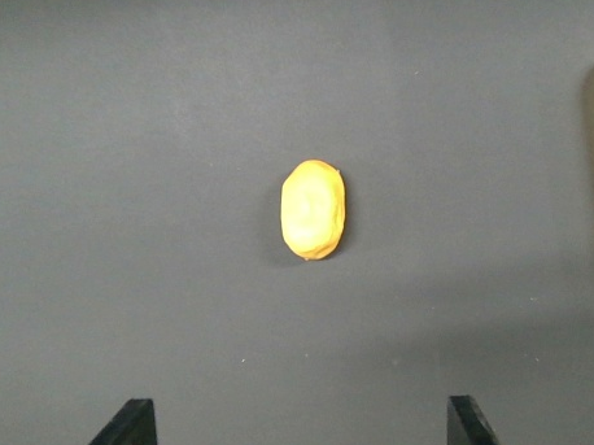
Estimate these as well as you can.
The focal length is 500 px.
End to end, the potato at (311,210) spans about 94 mm.
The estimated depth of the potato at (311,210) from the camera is 459 mm.
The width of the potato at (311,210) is 62 mm.
